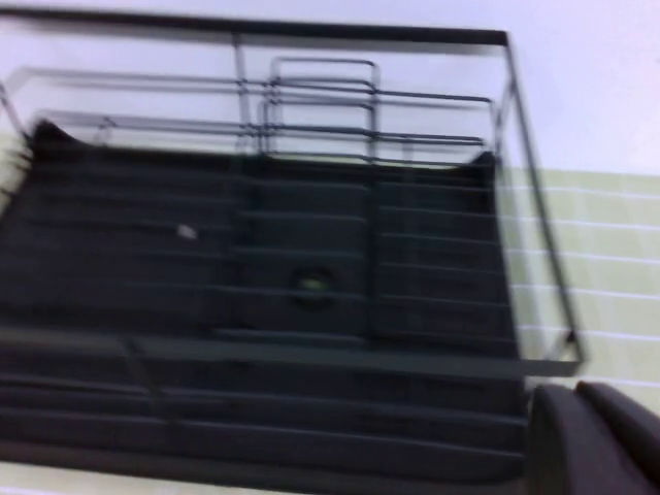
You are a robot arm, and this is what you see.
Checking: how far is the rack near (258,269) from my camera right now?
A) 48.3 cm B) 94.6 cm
A
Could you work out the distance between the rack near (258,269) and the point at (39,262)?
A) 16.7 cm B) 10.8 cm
A
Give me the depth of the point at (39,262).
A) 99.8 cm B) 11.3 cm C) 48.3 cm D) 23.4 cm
C
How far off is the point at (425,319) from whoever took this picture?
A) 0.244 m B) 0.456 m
B
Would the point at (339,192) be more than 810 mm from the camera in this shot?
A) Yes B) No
B
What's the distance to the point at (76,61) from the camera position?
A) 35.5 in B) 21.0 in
B
